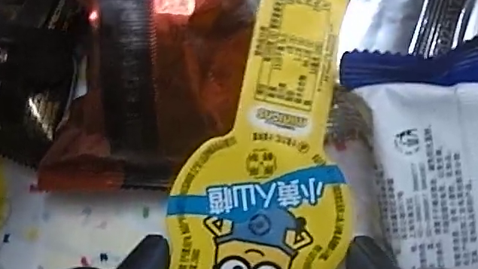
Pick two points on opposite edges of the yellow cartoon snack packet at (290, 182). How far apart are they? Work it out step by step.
Physical size ~ 4.4 cm
Endpoints: (198, 147), (351, 205)
Apparent size = sqrt((351 - 198)**2 + (205 - 147)**2) = 164 px
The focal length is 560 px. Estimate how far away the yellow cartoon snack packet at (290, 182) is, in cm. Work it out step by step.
Depth = focal length * physical size / apparent size = 560 * 4.4 / 164 = 15.0 cm
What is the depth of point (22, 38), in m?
0.165
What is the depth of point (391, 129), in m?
0.145
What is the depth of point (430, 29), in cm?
16.5
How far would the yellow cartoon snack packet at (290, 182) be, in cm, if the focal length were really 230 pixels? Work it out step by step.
Depth = focal length * physical size / apparent size = 230 * 4.4 / 164 = 6.2 cm
